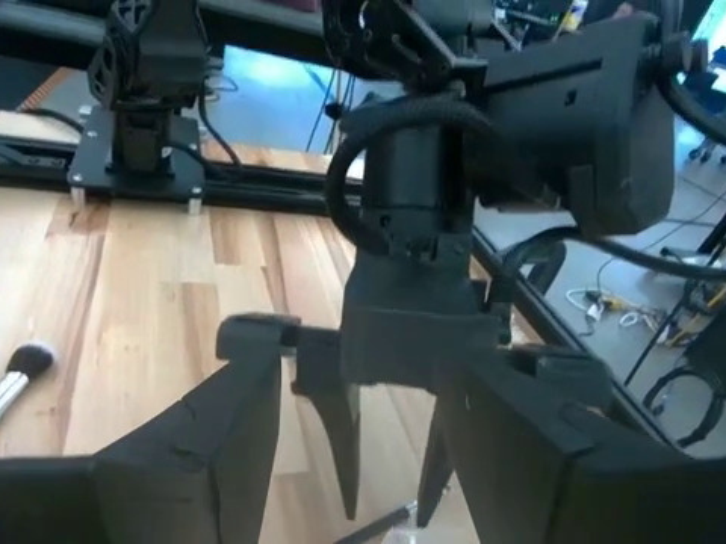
**Estimate the distance between the camera and point 688,346. (in meters)**
The distance between the camera and point 688,346 comes out to 2.198 m.

**As seen in the photo, which lies farther from the camera: point 598,284 or point 331,366?**
As for point 598,284 and point 331,366, the farther away is point 598,284.

**Please tell me the depth of point 685,53 as seen from the camera. (in meters)**
Measured from the camera, point 685,53 is 0.173 m away.

**What's the distance to point 561,309 from the camera position? (in meters)**
From where the picture was taken, point 561,309 is about 2.334 m away.

